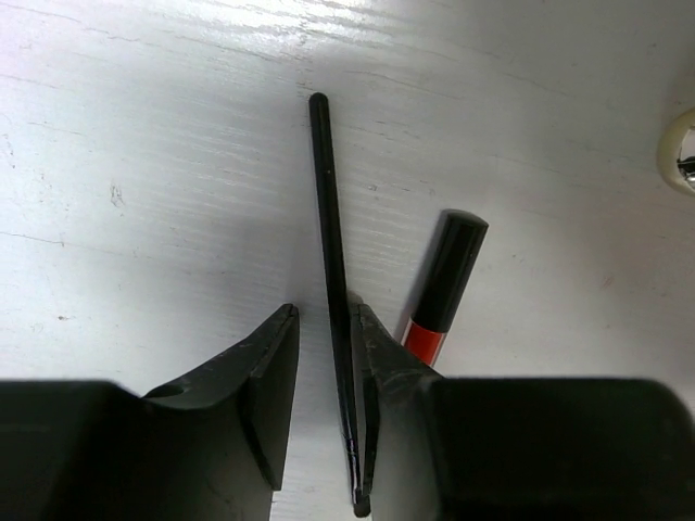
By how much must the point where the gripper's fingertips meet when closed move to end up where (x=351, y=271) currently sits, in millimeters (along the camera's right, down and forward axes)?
(9, -14, -5)

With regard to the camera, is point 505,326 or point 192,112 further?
point 505,326

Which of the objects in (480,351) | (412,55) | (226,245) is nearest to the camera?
(412,55)

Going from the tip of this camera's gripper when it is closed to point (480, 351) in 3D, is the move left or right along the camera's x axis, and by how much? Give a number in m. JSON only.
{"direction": "right", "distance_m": 0.058}

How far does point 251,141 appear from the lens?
125mm

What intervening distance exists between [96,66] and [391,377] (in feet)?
0.37

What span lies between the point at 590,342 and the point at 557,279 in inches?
1.29

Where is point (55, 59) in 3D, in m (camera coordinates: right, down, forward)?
(-0.077, -0.056, 0.115)

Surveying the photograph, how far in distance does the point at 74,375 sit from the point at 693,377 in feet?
0.79

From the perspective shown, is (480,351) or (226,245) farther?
(480,351)

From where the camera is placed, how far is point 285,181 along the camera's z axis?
0.13 m

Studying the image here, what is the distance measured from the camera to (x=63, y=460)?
0.105ft

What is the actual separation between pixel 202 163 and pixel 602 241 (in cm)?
13.2

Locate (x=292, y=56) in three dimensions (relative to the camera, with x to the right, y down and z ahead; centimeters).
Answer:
(-1.3, -5.7, 11.6)

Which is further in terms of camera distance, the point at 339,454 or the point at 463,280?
the point at 339,454

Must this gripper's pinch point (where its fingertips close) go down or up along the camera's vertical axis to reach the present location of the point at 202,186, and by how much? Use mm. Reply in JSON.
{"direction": "up", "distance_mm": 41}

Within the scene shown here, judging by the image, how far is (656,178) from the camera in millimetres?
134

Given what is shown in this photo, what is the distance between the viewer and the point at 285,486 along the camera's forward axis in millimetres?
187

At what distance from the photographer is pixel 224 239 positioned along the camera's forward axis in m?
0.14

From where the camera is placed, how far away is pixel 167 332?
5.99 inches

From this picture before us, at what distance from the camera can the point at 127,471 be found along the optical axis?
4.2 centimetres

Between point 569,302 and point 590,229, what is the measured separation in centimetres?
2.8

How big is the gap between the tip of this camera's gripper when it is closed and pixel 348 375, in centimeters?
2.7

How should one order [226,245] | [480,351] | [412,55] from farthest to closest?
[480,351]
[226,245]
[412,55]

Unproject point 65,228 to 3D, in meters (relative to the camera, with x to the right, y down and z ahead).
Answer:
(-0.087, -0.012, 0.135)

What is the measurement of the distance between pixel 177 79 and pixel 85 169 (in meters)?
0.04

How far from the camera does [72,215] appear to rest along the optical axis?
0.13m
